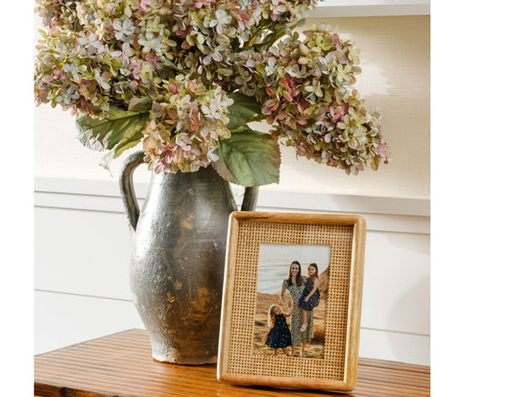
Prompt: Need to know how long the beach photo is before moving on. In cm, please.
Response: Around 15 cm

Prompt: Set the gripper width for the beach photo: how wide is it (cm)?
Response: Around 9 cm

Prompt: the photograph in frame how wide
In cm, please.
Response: Around 18 cm

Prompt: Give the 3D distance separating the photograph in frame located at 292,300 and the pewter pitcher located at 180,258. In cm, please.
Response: Around 17 cm

